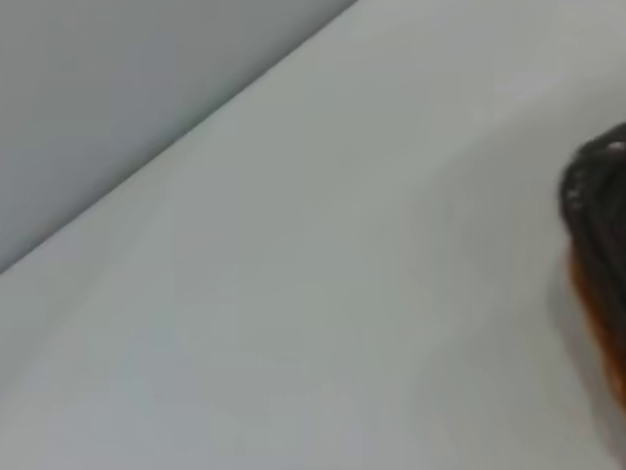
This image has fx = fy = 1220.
I want to know how far the surface at (369, 341) is from the camera. Roughly 70.9 cm
Need depth of the surface at (369, 463) from the camera. Roughly 68.2 cm
In this picture, how far from the camera is the surface at (349, 411)? Roughly 69.6 cm
